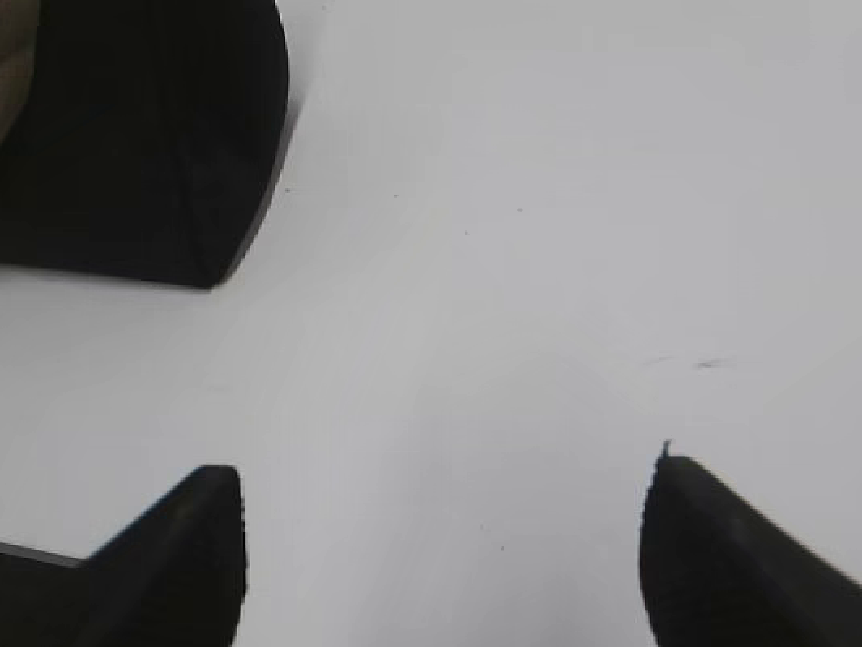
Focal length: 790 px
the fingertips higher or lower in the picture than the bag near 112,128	lower
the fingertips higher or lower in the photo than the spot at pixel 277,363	lower
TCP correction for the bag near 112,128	14.1 centimeters to the left, 2.0 centimeters up
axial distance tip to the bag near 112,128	26.4 centimeters
